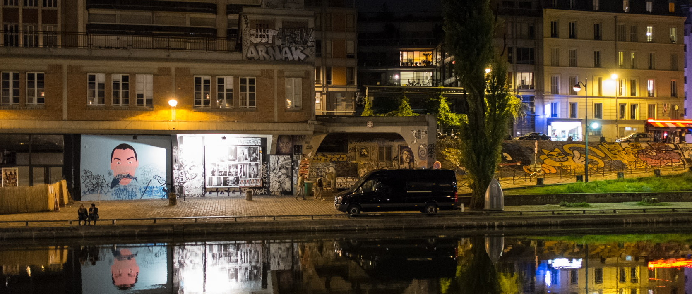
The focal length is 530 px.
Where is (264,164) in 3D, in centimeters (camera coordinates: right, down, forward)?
(-481, 103, 3163)

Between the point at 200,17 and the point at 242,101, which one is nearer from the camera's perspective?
the point at 242,101

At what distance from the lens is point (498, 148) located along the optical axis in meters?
25.1

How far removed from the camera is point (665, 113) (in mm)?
62696

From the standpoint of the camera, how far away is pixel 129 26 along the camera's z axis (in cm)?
4463

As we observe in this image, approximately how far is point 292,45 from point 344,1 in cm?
3106

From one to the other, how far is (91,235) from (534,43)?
52736 millimetres

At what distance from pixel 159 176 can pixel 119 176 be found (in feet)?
6.59

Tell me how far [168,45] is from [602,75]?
5007 cm

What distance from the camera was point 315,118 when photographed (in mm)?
30383

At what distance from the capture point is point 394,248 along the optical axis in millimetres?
16969

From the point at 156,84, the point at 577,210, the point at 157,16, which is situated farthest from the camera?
the point at 157,16

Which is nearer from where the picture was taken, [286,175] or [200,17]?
[286,175]

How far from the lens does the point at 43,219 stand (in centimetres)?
2026

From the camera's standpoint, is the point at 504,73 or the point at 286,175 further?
the point at 286,175

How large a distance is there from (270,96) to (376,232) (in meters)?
12.5

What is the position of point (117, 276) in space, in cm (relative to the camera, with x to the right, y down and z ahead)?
(-565, 321, 1325)

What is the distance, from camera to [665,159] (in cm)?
4351

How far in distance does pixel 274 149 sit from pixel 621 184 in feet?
65.5

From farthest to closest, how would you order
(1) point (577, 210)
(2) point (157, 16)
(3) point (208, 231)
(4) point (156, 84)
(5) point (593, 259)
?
(2) point (157, 16) > (4) point (156, 84) > (1) point (577, 210) > (3) point (208, 231) > (5) point (593, 259)

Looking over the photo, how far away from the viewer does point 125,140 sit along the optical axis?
2915 cm

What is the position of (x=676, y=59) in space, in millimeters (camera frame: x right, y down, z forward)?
(39537, -10436, 63538)

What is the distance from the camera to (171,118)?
94.0 feet
